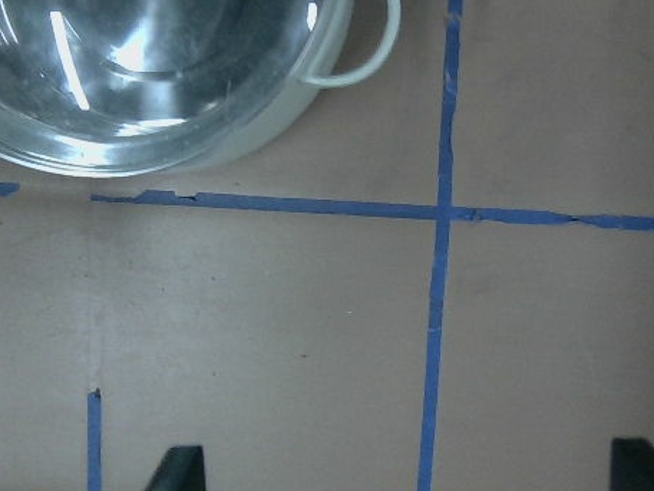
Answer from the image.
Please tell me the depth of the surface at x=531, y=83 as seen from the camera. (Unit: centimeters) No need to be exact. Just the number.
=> 44
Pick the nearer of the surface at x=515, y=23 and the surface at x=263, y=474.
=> surface at x=515, y=23
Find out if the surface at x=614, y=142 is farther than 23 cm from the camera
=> Yes.
